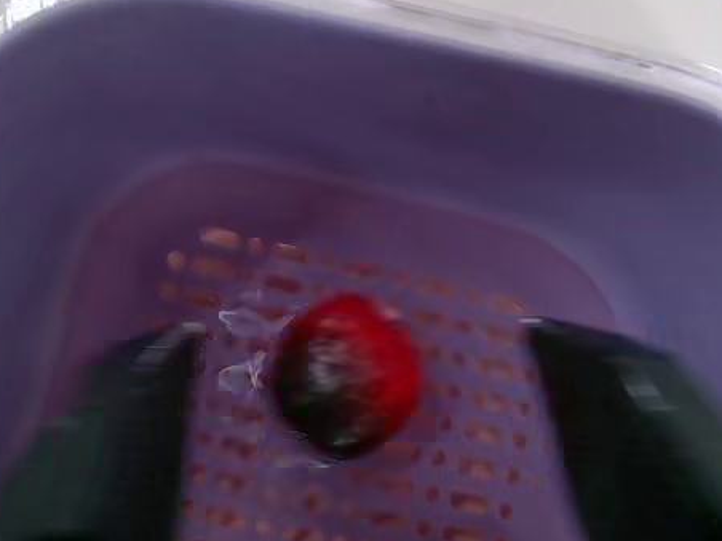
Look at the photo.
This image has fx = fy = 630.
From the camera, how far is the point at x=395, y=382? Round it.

14 cm

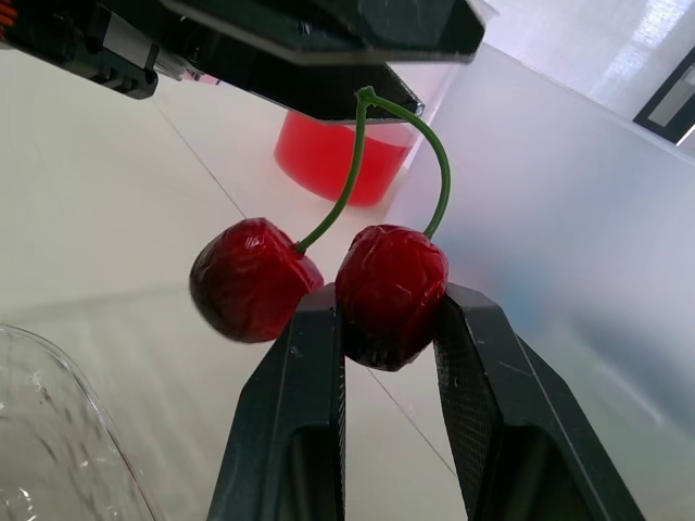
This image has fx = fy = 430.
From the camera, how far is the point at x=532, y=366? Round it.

6 cm

